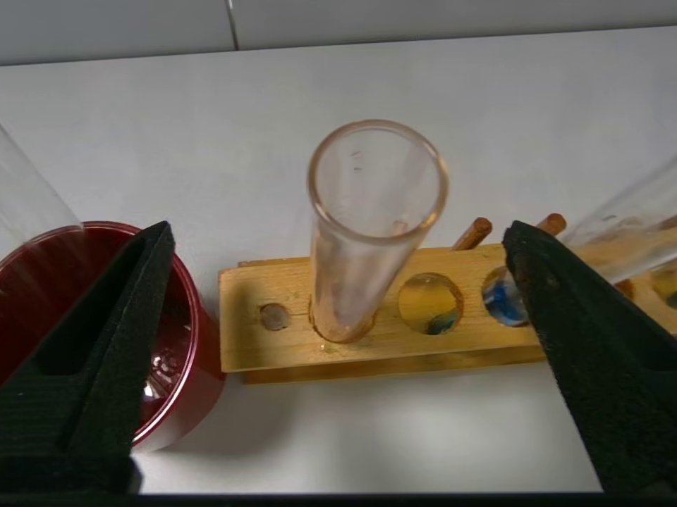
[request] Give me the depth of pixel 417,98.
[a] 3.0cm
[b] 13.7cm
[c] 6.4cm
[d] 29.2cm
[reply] d
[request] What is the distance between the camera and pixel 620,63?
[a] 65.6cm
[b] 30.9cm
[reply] b
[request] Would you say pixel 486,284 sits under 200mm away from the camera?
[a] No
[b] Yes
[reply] b
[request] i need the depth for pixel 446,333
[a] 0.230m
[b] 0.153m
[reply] b
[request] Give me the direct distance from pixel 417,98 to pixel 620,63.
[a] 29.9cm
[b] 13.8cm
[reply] b
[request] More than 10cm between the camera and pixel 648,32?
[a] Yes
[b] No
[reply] a
